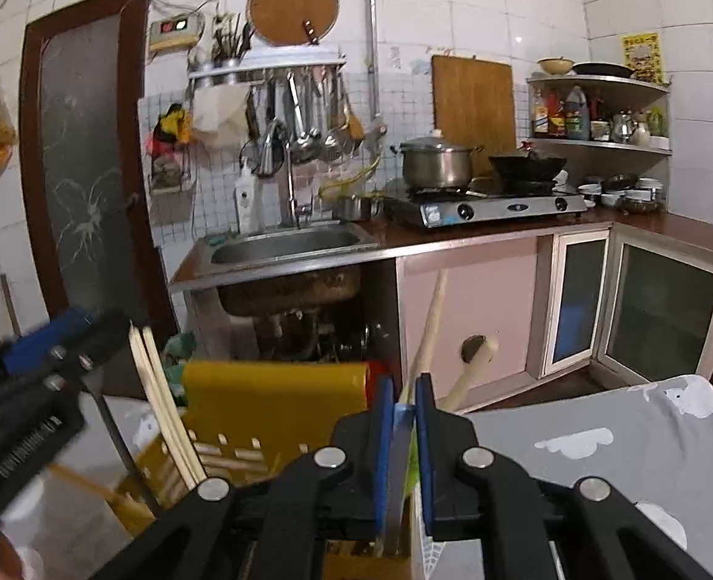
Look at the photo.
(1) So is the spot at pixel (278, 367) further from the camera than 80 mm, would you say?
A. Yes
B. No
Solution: A.
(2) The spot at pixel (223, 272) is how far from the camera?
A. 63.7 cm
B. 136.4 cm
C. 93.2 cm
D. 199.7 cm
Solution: C.
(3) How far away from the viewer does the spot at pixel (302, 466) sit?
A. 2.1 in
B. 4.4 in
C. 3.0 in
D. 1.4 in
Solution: C.
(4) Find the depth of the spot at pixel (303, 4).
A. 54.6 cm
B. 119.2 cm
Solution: B.
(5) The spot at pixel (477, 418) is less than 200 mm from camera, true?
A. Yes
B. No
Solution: B.
